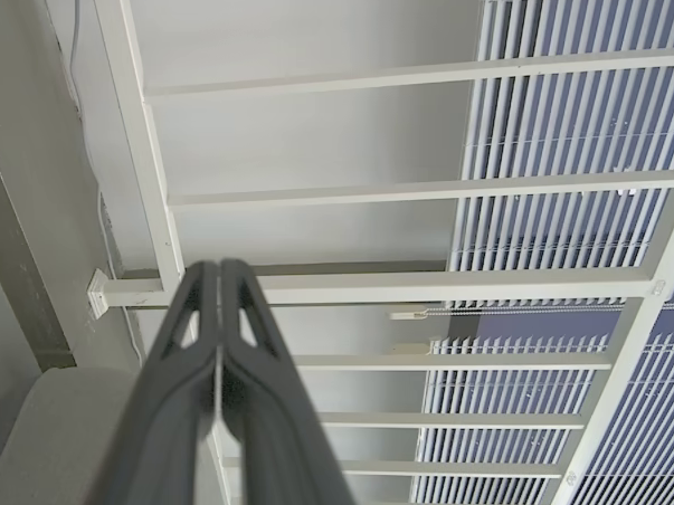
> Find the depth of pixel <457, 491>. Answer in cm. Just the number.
142.8
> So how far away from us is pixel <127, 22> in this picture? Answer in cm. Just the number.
68.9
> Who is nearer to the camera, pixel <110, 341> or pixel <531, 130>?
pixel <531, 130>
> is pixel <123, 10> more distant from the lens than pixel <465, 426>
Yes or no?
no
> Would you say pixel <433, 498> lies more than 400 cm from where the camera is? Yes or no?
no
